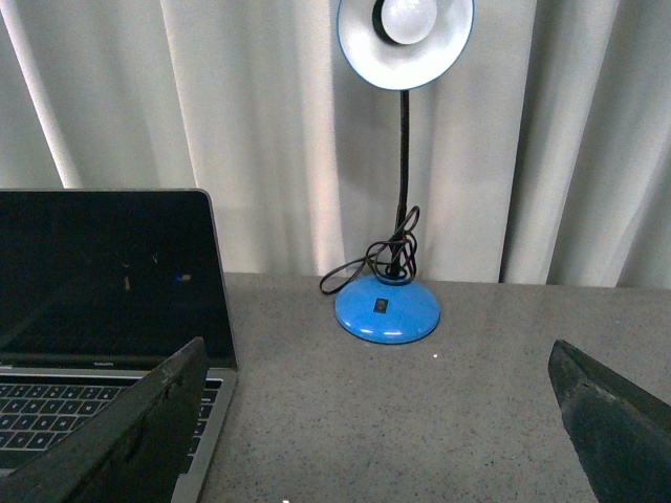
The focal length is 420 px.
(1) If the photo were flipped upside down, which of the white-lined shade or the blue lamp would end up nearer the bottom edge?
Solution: the white-lined shade
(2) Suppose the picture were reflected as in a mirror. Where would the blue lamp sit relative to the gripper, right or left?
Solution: left
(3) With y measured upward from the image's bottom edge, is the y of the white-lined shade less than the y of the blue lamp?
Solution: no
